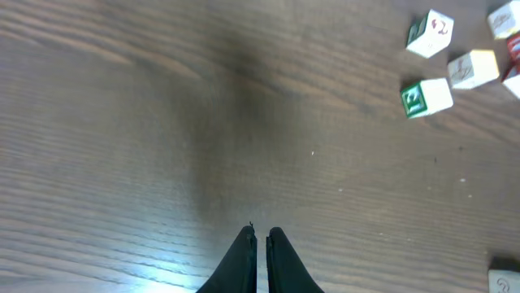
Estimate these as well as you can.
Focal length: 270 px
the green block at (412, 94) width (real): 21 mm
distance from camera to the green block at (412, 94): 268 mm
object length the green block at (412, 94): 31 mm
